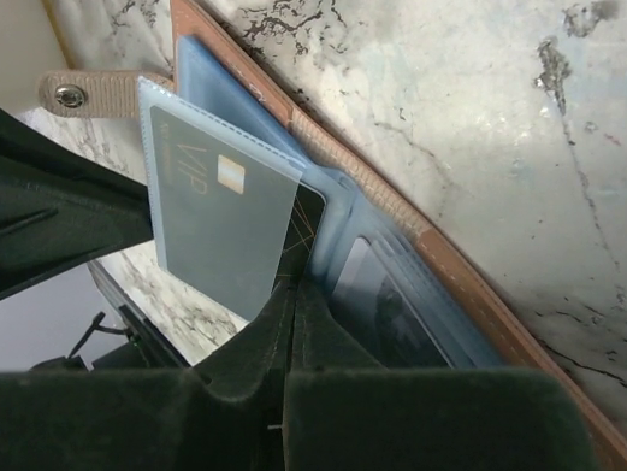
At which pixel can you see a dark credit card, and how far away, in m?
(314, 218), 0.122 m

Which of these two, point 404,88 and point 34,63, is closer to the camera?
point 404,88

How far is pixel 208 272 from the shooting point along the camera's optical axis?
17.3 cm

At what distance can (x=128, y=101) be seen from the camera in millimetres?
173

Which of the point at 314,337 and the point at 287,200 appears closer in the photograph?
the point at 314,337

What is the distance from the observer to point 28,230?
0.173m

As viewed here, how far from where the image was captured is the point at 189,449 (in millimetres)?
39

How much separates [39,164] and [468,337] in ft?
0.562

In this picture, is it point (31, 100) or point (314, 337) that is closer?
point (314, 337)

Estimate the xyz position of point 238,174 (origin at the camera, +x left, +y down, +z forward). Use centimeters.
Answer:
(2.0, -1.7, 12.7)

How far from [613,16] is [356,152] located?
0.060 m

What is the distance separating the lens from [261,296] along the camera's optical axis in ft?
0.543

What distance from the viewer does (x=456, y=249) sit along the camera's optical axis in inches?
3.86

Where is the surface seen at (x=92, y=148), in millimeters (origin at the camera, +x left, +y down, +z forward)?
(165, -65, 352)

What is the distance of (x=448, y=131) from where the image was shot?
86 mm

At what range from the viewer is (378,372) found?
0.111 ft

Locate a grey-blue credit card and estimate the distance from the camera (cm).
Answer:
(220,212), 14.4 cm

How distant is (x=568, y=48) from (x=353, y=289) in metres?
0.074
